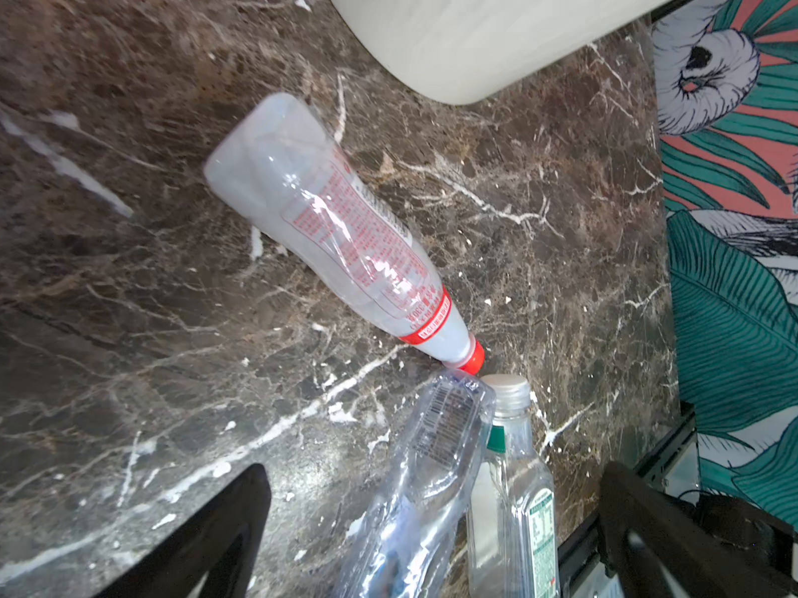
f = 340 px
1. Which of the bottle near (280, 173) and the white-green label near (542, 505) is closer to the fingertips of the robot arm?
The bottle.
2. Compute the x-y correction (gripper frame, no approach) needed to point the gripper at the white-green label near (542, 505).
Right: 0.080 m / down: 0.155 m.
